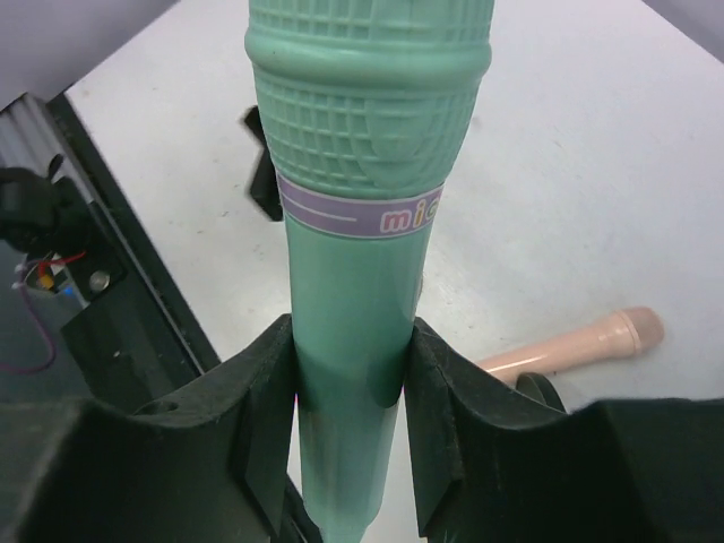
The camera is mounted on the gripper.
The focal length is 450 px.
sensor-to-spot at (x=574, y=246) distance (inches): 20.0
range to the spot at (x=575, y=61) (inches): 21.9
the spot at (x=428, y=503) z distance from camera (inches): 3.6
